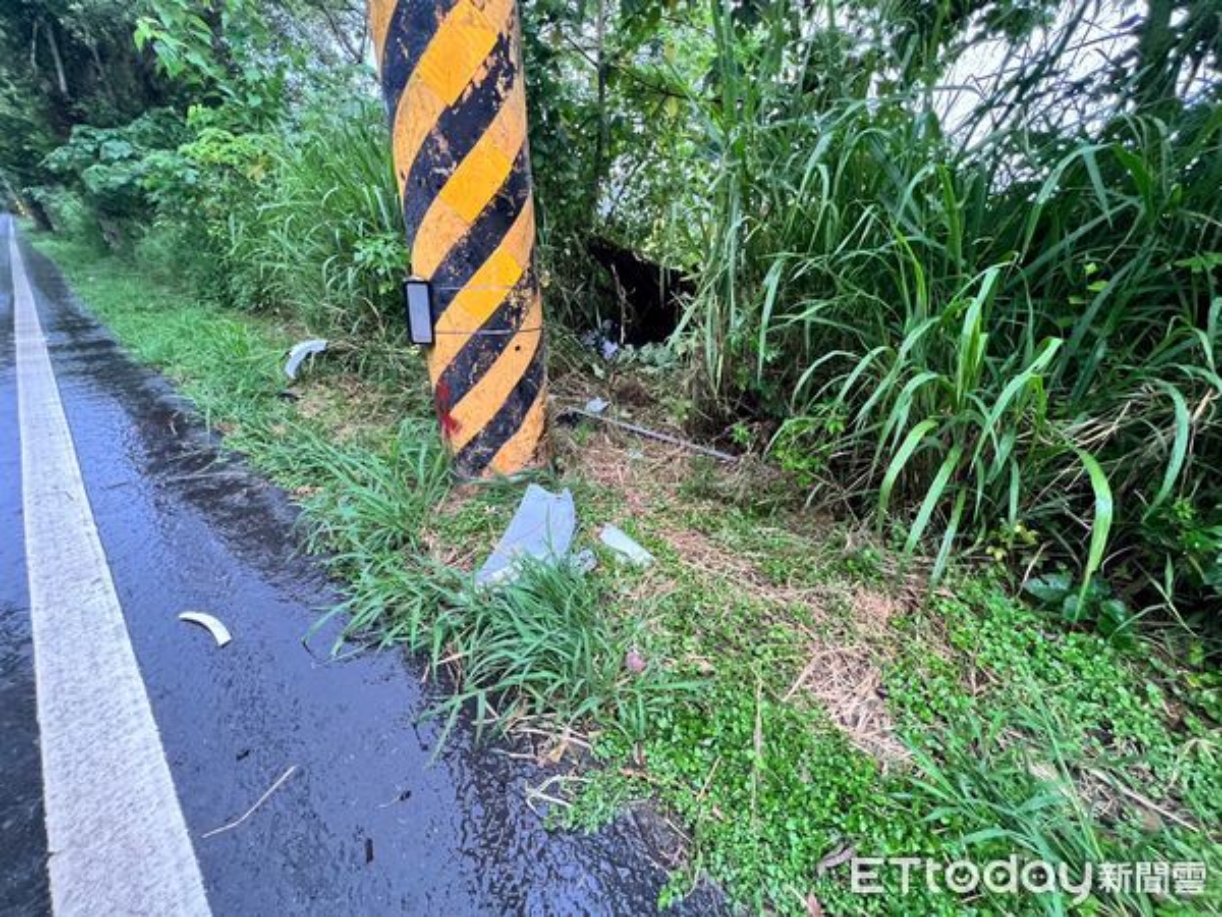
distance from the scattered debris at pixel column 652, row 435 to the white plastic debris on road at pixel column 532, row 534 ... 0.76 m
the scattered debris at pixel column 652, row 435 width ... 0.03 m
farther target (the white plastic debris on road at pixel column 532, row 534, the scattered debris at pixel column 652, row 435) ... The scattered debris
